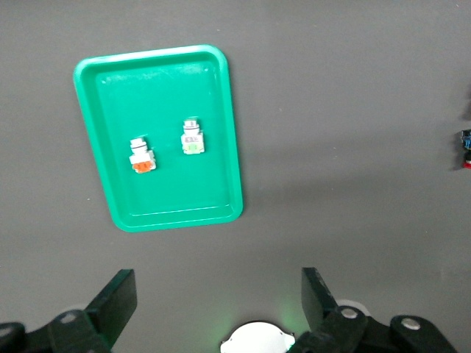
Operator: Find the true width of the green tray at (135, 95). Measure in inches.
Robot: Somewhere near 10.4 in.
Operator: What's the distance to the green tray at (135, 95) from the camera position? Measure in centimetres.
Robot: Somewhere near 52.0 cm.
